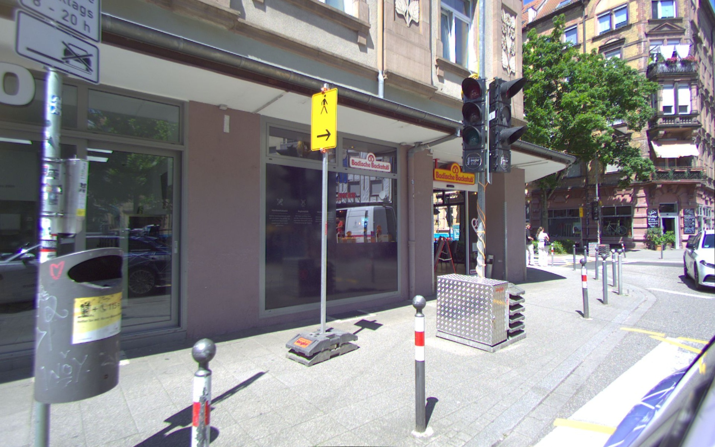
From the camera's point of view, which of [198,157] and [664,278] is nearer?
[198,157]

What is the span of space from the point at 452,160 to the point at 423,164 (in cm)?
314

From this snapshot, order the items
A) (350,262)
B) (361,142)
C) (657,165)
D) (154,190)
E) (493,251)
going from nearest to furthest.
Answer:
(154,190)
(350,262)
(361,142)
(493,251)
(657,165)

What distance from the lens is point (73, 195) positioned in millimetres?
9324

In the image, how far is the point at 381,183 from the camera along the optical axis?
7.12 meters

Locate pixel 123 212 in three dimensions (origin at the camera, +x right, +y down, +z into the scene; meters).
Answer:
(-3.14, -0.10, 5.06)

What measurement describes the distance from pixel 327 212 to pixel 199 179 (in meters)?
16.0

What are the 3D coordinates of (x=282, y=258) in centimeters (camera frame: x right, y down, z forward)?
(-104, 56, 551)

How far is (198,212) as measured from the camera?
4790 millimetres

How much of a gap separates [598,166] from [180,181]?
30739 mm

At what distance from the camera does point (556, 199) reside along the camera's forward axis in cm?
2993

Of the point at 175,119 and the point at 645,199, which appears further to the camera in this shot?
the point at 645,199

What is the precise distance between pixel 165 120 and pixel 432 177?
5621 millimetres

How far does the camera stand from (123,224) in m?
5.03

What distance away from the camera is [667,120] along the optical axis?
24223 mm

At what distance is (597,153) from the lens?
2291cm

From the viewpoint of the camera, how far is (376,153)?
7230 millimetres

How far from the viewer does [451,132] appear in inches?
172

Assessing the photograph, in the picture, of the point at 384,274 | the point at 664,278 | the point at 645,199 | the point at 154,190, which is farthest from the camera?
the point at 645,199

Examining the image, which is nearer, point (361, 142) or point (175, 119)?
point (175, 119)

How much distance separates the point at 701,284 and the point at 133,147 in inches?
472

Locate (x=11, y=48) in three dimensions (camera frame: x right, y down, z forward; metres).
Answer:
(-1.70, -0.82, 1.84)

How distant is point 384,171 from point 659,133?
27009mm
